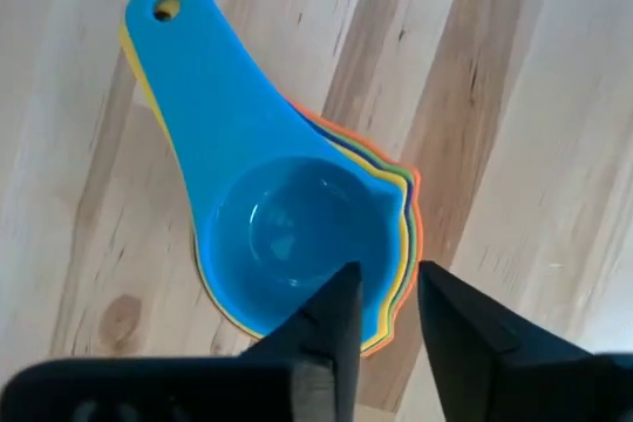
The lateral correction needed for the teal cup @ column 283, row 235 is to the left.
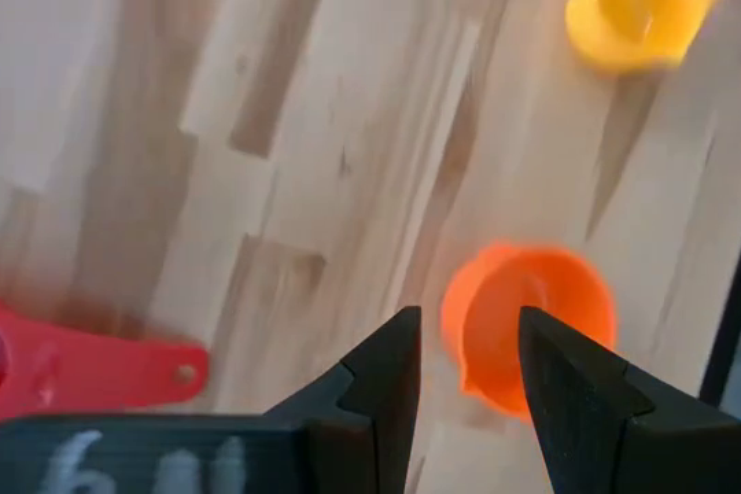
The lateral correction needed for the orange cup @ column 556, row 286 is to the right.
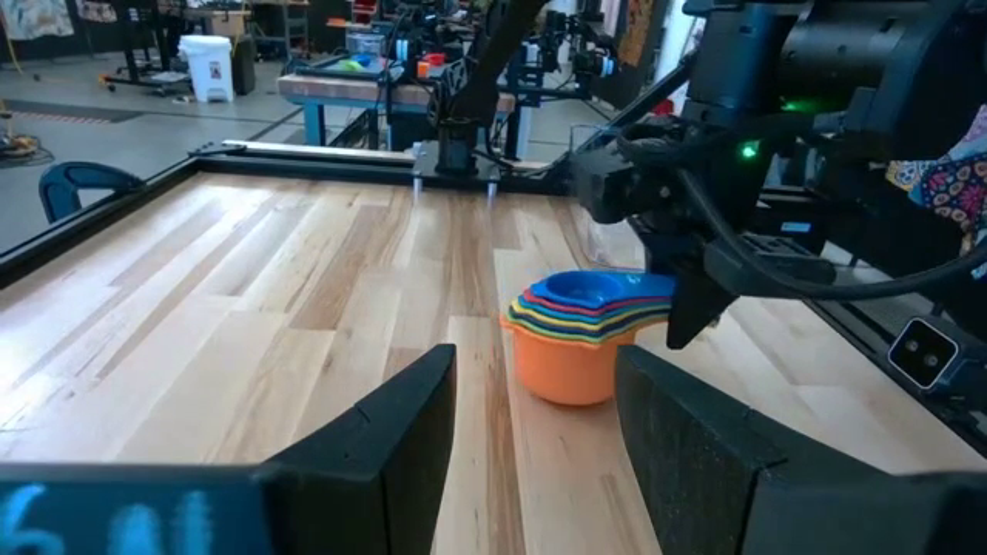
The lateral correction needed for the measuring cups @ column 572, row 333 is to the right.
